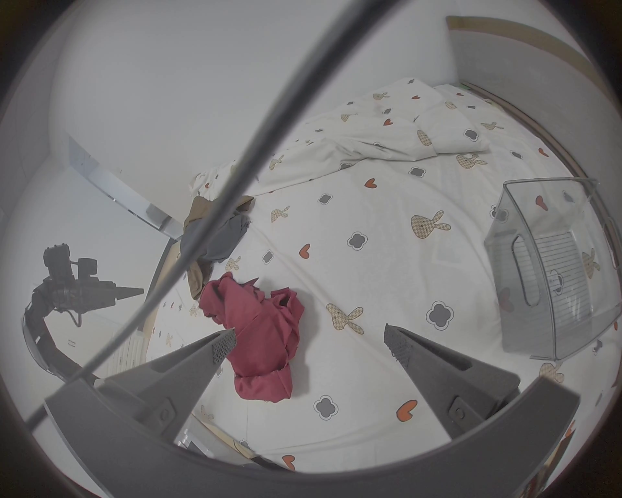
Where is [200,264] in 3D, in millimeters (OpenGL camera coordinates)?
(-467, -64, -635)

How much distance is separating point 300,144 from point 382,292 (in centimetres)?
63.2

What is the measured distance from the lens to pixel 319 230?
1.510 ft

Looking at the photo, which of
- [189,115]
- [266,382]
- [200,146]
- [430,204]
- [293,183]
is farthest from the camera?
[200,146]

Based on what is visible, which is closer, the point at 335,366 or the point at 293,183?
the point at 335,366

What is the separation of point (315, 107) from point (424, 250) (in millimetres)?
959

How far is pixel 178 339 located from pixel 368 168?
985mm

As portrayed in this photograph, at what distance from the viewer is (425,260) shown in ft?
0.939

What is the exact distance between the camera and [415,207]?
0.347 metres

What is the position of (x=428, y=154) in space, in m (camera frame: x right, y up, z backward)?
(0.330, 0.263, -0.372)

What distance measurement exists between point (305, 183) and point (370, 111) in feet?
1.481

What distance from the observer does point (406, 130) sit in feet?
1.277

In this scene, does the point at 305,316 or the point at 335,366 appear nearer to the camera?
the point at 335,366

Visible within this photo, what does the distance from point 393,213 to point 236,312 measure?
400mm

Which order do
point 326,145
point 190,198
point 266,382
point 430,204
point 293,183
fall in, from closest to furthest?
point 266,382
point 430,204
point 326,145
point 293,183
point 190,198

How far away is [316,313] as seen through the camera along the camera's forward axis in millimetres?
348

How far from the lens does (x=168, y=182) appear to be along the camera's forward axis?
130.6cm

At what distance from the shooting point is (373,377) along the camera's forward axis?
234 millimetres

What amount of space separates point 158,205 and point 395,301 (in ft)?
8.371

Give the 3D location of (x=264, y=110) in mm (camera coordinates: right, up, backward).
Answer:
(-273, 828, -807)

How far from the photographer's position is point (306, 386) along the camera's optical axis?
275 mm

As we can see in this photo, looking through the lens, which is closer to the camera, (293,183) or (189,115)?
(293,183)

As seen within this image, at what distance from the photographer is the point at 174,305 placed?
689 mm
